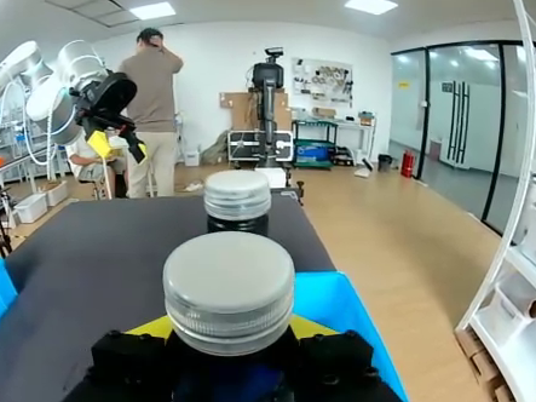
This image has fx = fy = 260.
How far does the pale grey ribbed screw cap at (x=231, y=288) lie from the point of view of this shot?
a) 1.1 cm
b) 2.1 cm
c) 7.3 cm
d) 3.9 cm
c

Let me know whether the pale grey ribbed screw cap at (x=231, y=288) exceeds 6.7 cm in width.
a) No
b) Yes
a

